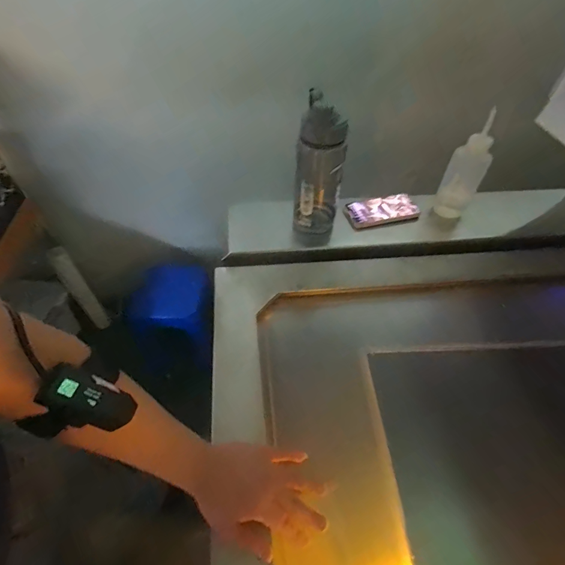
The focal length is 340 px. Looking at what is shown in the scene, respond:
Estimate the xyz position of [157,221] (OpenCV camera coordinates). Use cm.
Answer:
(-61.0, -30.0, 163.7)

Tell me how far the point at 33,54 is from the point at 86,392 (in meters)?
1.21

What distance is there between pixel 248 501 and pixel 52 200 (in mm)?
1489

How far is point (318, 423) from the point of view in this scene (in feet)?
2.24

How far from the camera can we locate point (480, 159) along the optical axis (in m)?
0.68

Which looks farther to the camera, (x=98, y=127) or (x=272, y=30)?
(x=272, y=30)

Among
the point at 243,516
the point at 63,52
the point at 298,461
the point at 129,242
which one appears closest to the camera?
the point at 243,516

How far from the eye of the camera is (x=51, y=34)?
968 mm

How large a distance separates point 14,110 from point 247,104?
0.84 metres

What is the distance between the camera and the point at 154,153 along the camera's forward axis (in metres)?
1.45

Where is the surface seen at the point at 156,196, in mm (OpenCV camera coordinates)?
(-590, -404, 1575)

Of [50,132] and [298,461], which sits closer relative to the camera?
[298,461]

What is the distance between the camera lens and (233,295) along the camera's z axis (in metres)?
0.62

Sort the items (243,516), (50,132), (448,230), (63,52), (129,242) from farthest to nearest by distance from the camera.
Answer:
(129,242)
(50,132)
(63,52)
(448,230)
(243,516)

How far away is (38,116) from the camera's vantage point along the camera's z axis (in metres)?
1.16

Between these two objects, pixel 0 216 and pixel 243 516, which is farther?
pixel 0 216

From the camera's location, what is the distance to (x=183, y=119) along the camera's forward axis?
1390 millimetres

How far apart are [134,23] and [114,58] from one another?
12.4 centimetres

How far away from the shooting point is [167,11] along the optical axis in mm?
1145

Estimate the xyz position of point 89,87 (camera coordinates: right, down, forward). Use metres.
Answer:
(-0.661, -0.667, 1.149)

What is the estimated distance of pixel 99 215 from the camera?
1.53 m

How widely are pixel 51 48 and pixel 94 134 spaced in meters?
0.32

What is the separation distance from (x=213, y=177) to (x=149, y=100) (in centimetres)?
42.5
